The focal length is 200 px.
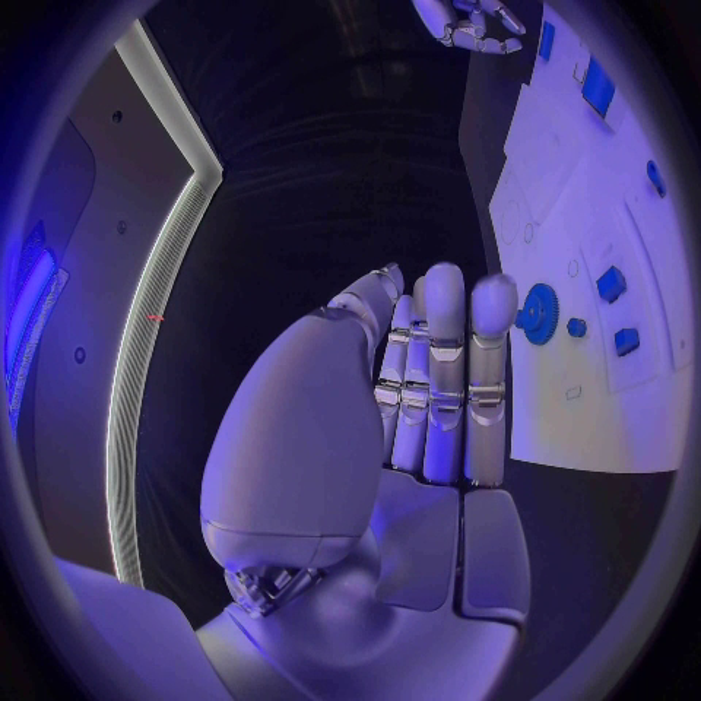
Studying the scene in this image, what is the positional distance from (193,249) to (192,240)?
134mm

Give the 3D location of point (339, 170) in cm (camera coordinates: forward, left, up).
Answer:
(94.3, 8.2, 81.7)

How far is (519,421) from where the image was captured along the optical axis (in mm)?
223

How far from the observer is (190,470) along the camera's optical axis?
2.528 ft

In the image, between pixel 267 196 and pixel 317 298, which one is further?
pixel 267 196

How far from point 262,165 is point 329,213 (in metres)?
0.92

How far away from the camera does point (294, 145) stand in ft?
3.75

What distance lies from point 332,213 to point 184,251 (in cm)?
131.6

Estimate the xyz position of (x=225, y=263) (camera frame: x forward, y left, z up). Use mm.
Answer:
(987, 758, 415)

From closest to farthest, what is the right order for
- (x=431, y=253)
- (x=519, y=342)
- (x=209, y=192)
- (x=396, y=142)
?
(x=519, y=342)
(x=431, y=253)
(x=396, y=142)
(x=209, y=192)

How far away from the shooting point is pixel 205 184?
4.130 ft

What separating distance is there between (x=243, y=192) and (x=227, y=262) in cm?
55.8

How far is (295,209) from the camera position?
0.94m

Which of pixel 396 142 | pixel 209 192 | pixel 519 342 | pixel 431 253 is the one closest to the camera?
pixel 519 342

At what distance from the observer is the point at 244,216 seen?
1059 millimetres

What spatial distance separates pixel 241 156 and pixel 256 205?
2.640 feet

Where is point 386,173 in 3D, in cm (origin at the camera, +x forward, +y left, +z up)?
(86.0, -16.5, 73.4)

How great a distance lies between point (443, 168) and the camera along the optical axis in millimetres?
799

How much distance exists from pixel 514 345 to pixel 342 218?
2.714 ft

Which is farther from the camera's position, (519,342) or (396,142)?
(396,142)

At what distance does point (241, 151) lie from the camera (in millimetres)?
1258

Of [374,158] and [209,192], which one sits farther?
[209,192]

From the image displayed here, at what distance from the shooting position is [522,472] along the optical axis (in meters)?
0.19
